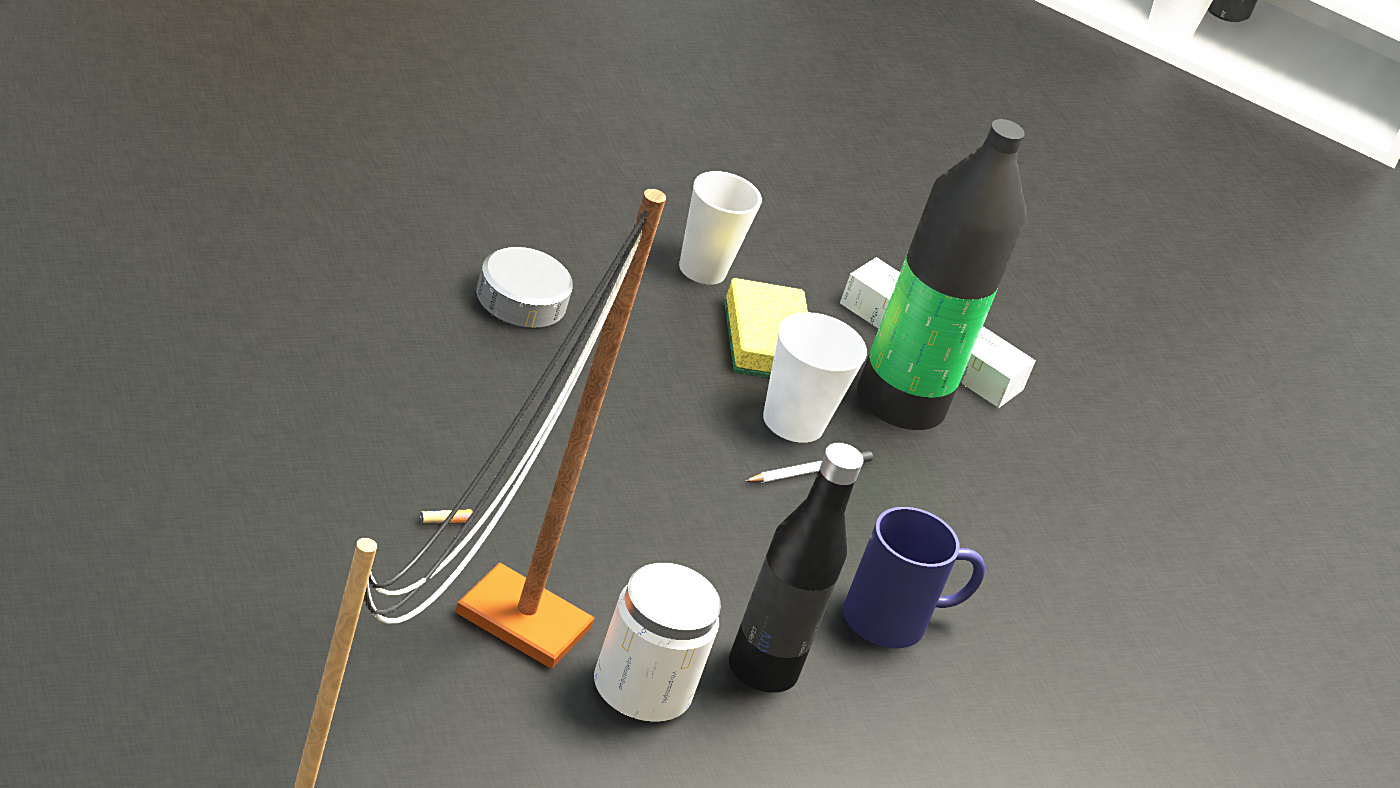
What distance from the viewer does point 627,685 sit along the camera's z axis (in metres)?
2.279

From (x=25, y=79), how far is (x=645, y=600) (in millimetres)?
907

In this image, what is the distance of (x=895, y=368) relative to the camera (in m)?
2.663

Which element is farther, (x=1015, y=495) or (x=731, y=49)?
(x=731, y=49)

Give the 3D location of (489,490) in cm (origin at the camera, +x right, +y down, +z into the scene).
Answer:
(-15.2, 6.9, 209.5)

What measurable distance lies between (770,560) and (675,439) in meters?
0.310

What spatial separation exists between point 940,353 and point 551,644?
52.2 centimetres

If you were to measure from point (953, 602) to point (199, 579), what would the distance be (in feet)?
2.091

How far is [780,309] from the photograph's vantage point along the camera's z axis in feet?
8.987

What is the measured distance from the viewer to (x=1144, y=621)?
256.7cm

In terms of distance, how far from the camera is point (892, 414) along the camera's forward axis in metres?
2.688

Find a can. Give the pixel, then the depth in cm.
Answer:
[524, 287], 265.0 cm

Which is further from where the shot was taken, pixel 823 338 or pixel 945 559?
pixel 823 338

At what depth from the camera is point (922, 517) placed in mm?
2451

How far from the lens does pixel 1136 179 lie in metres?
3.158

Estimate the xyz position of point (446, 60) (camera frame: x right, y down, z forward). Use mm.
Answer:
(-260, -342, 2979)

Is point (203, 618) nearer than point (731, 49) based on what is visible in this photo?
Yes

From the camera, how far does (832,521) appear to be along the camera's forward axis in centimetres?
227.4
